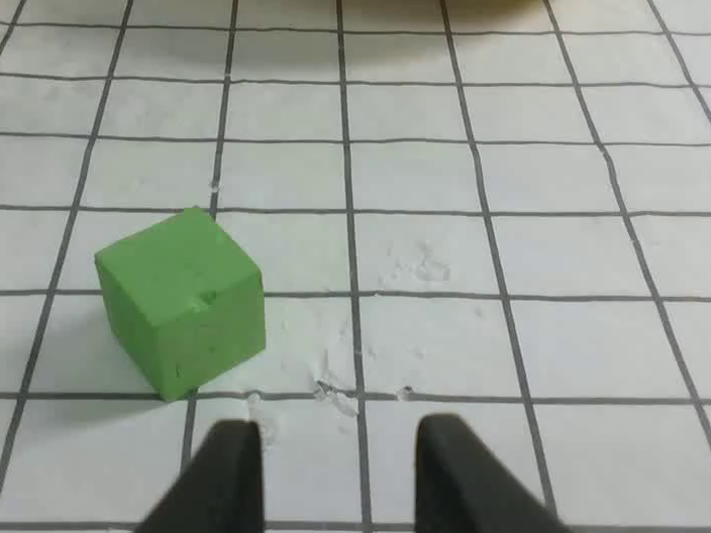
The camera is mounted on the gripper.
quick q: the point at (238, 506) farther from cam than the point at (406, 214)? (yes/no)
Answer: no
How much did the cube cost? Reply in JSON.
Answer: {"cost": null, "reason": "can't tell from the photo"}
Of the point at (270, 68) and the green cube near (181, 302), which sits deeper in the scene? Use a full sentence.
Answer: Of the point at (270, 68) and the green cube near (181, 302), the more remote from the camera is the point at (270, 68).
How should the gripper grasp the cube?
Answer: Align with two opposite faces, then close gently.
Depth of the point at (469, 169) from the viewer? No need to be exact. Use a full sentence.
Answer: The point at (469, 169) lies at roughly 13 in from the camera.
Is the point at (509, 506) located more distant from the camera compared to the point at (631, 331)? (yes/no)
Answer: no
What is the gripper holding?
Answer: The gripper isn't holding anything.
